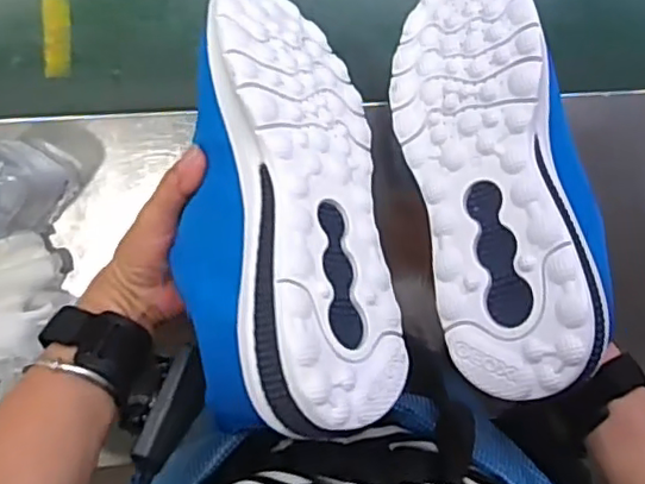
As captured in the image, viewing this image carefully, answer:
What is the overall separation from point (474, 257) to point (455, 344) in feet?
0.16

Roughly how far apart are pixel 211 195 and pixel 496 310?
0.17 meters

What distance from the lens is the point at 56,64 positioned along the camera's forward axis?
55.5 cm

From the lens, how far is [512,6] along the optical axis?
388 mm

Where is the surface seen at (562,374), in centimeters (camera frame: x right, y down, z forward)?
(12.1, 6.5, 34.5)

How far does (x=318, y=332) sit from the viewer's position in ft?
1.14

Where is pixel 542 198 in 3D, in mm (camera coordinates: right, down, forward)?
(120, -24, 360)

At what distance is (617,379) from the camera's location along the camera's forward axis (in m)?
0.44

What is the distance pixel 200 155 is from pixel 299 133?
5.9cm

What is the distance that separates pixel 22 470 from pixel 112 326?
8.1 centimetres

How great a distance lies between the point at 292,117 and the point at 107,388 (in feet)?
0.59

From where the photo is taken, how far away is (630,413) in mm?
428

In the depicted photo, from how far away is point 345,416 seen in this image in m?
0.35

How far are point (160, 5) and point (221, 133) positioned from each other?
225 mm

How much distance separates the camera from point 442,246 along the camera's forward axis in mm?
393

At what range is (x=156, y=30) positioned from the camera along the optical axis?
0.56 m

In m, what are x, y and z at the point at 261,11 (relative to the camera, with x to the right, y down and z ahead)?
(-0.037, -0.143, 0.409)

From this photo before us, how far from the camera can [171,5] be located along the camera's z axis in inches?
21.77
